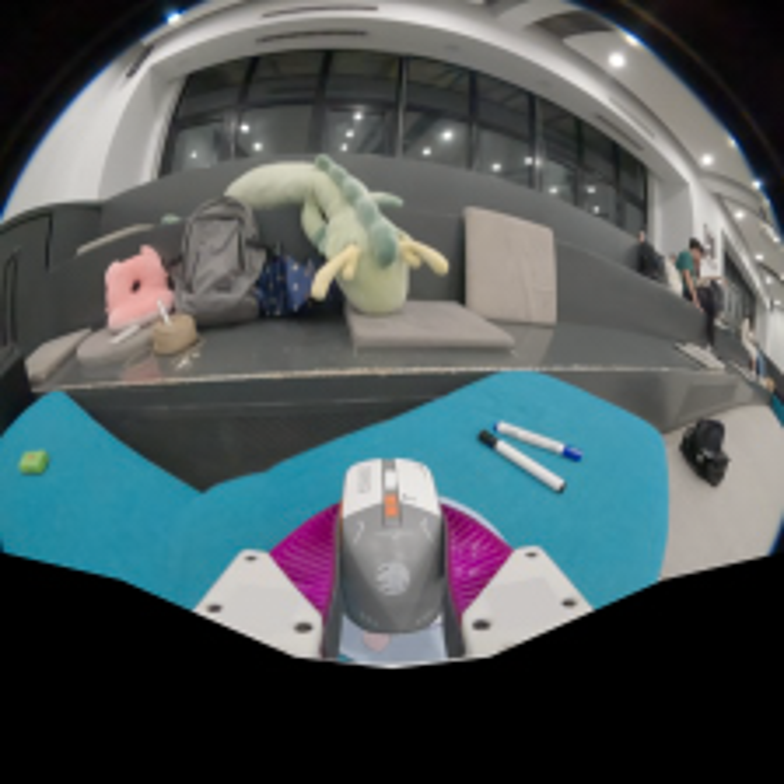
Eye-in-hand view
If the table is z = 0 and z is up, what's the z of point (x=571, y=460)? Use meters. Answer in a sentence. It's 0.00 m up.
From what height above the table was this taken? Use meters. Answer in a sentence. It's 0.25 m up.
